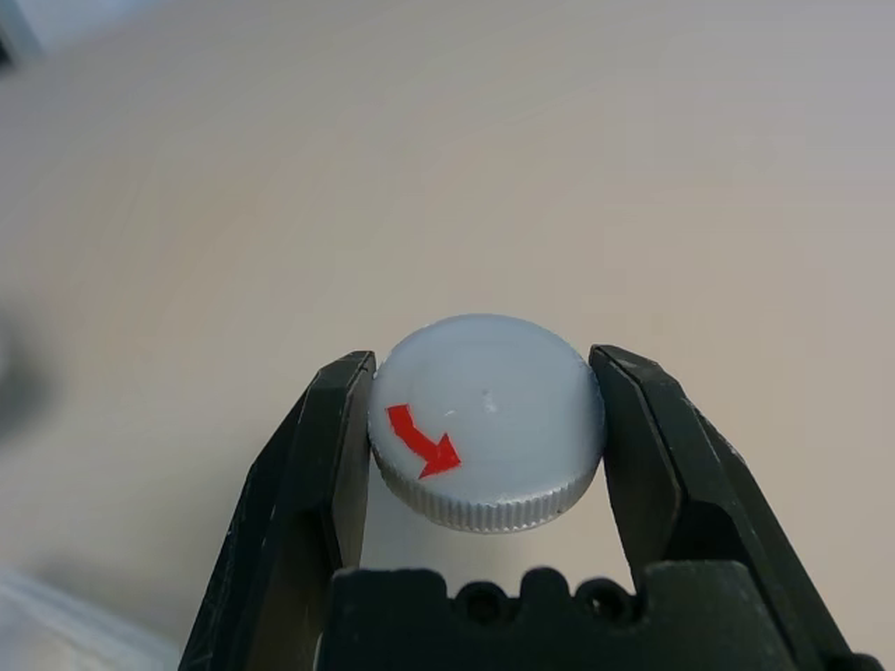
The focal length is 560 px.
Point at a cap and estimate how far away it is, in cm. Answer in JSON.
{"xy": [488, 421], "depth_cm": 11.1}
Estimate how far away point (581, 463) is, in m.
0.108
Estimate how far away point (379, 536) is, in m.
0.216
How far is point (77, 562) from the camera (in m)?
0.225
